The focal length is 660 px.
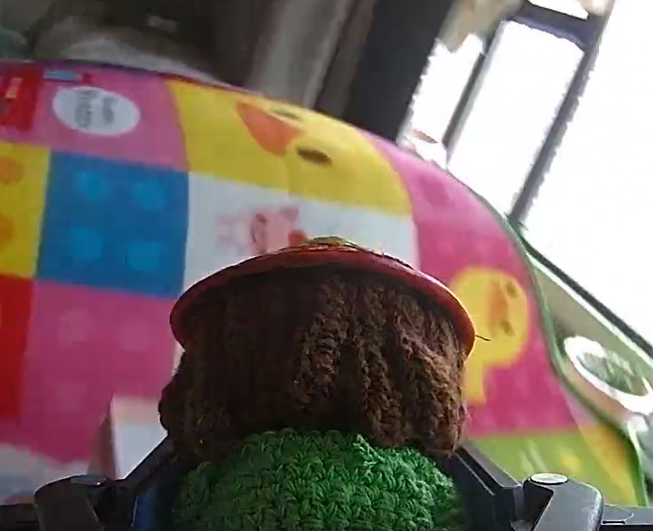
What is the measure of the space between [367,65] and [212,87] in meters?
0.46

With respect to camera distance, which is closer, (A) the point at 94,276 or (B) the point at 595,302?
(A) the point at 94,276

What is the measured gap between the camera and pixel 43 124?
0.44 m

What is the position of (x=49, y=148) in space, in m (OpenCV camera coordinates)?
(-0.192, -0.082, 0.427)

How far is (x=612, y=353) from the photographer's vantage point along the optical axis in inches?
85.27

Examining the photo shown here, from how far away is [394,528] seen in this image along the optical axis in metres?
0.09

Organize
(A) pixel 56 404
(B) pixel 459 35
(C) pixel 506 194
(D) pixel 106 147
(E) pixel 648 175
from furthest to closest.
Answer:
(C) pixel 506 194 → (E) pixel 648 175 → (B) pixel 459 35 → (D) pixel 106 147 → (A) pixel 56 404

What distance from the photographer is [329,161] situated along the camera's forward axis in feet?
1.85

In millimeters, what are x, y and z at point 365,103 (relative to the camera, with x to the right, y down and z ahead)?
(65, -270, 1084)

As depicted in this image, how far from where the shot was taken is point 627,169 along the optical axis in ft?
8.05

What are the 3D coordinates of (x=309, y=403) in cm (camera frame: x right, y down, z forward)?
(-0.3, 2.4, 11.2)

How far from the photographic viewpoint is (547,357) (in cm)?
63.9

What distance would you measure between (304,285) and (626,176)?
265.6cm

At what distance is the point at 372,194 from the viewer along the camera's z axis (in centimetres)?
56.1

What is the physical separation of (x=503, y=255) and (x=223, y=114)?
290 millimetres

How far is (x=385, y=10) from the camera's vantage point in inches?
39.78

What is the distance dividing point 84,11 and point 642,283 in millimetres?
2185

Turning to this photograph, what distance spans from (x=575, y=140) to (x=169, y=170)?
255.8cm

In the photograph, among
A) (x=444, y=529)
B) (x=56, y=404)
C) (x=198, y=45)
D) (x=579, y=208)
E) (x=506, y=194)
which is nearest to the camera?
(x=444, y=529)

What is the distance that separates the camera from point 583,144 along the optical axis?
2.65 meters

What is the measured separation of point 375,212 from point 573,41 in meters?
2.51

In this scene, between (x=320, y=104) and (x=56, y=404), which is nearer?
(x=56, y=404)

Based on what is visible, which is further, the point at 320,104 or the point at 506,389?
the point at 320,104
